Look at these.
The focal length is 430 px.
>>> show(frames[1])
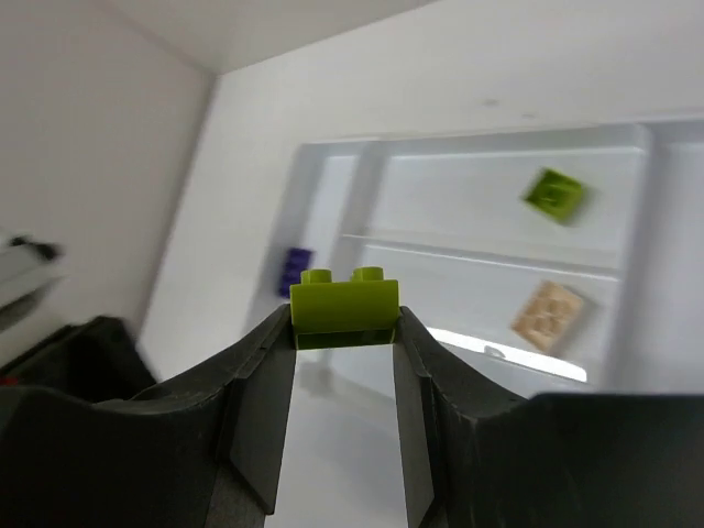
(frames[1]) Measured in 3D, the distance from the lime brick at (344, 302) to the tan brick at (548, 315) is 23.0 cm.
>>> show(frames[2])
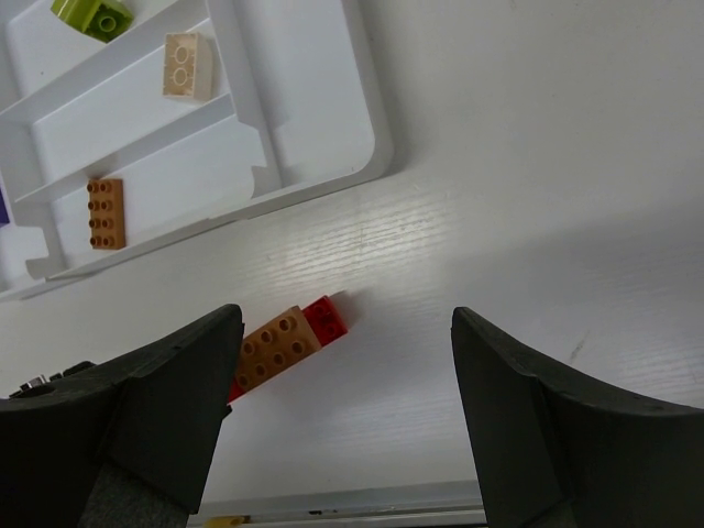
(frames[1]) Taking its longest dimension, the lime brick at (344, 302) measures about 3.1 cm.
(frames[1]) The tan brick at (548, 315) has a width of 3.5 cm.
